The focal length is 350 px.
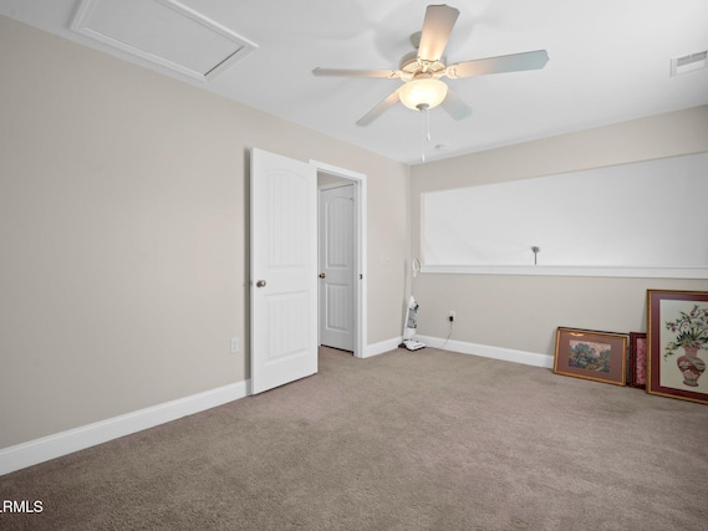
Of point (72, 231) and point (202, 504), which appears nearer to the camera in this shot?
point (202, 504)

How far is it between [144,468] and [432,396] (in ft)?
7.09

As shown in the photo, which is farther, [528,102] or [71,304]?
[528,102]

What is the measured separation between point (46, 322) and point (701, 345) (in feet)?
16.1

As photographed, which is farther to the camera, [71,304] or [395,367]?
[395,367]

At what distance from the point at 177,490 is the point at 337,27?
265cm

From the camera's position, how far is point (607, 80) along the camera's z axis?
8.91 feet

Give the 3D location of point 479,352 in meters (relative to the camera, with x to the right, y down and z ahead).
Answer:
(1.53, 1.07, 4.40)

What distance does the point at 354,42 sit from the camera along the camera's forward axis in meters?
2.19

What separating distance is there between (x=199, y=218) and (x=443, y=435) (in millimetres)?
2372

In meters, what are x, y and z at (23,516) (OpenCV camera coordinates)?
(-1.51, 1.14, 1.56)

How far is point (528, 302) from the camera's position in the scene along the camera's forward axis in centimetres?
408

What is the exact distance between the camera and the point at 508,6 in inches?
74.8

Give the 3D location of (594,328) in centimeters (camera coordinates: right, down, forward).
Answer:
(244, 65, 370)

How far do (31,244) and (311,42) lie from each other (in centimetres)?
203

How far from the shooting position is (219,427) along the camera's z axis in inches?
96.5

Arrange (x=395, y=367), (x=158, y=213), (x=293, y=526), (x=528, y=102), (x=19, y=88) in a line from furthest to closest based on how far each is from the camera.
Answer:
1. (x=395, y=367)
2. (x=528, y=102)
3. (x=158, y=213)
4. (x=19, y=88)
5. (x=293, y=526)

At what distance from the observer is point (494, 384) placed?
3.37 m

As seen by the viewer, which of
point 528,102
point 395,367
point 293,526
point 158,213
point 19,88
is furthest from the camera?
point 395,367

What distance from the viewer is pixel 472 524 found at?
157cm

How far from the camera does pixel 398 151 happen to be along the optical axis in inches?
173

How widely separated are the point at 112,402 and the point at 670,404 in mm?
4202

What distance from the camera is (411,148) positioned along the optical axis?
14.0 feet
